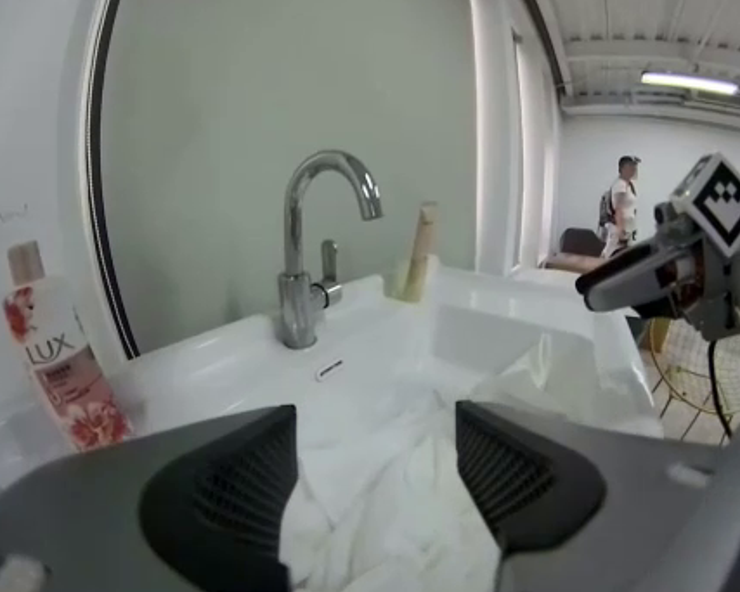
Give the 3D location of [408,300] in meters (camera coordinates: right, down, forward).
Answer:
(0.081, 0.009, 0.545)

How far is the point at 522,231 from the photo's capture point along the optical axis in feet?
6.772

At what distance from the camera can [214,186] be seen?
1.346 ft

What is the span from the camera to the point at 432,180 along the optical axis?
36.81 inches

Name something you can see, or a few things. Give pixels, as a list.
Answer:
- towel [389, 570]

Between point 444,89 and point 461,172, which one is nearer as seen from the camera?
point 444,89

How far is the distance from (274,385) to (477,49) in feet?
5.890

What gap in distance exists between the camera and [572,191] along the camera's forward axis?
275.8 centimetres

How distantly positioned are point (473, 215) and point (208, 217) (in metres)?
1.283

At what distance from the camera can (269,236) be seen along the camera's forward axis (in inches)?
20.35

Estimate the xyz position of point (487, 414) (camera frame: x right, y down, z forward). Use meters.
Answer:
(0.039, 0.040, 0.078)

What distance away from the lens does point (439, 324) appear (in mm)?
541

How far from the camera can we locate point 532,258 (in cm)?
218.7

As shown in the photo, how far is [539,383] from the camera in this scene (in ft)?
1.294

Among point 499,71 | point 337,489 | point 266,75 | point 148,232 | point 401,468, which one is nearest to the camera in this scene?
point 337,489

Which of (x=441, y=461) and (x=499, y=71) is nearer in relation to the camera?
(x=441, y=461)

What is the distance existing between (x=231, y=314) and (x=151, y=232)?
0.697 ft

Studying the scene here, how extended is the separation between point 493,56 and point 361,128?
1156 millimetres
